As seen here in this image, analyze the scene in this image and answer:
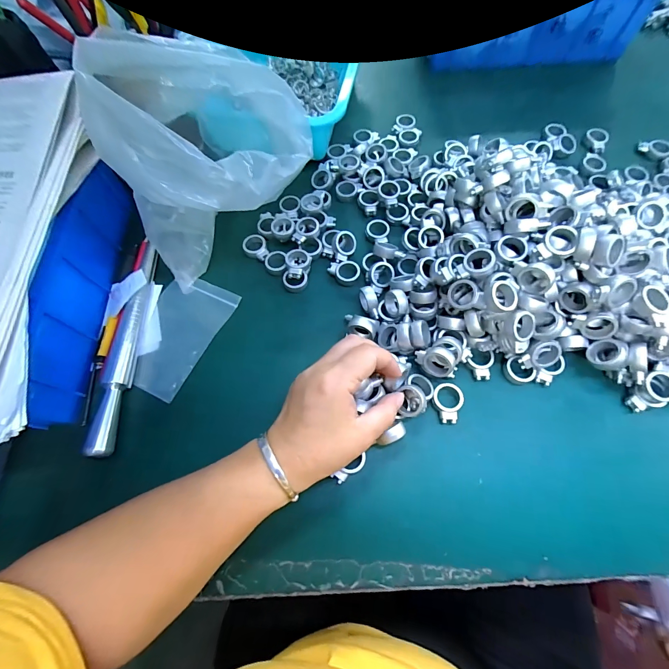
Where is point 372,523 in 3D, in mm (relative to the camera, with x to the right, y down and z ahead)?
(31, 150, 268)

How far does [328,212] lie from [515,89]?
33.8 centimetres

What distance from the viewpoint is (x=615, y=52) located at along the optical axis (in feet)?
1.568

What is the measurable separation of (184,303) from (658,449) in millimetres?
454

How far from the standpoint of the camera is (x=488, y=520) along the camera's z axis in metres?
0.267

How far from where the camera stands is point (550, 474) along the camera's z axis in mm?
279

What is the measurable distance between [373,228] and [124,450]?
1.081 ft

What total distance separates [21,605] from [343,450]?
0.187m

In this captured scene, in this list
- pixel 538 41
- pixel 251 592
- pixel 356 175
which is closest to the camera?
pixel 251 592

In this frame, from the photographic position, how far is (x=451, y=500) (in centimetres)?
27.4

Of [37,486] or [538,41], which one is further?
[538,41]

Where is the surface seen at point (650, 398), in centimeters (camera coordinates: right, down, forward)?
(26.9, 5.4, 28.7)

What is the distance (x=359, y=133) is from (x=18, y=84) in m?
0.336

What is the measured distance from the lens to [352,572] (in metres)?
0.256

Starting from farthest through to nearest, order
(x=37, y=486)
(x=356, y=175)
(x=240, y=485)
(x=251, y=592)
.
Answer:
(x=356, y=175)
(x=37, y=486)
(x=251, y=592)
(x=240, y=485)

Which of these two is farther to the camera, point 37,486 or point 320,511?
point 37,486

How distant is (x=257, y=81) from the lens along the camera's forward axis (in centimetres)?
29.4

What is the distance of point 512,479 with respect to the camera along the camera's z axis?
0.278 m

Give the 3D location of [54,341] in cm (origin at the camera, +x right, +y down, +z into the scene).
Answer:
(-23.4, 0.6, 28.1)

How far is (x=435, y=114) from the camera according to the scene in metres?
0.460

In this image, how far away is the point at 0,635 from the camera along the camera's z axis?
0.511 ft

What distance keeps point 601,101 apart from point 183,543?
2.236 ft

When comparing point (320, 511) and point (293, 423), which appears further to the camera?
point (320, 511)
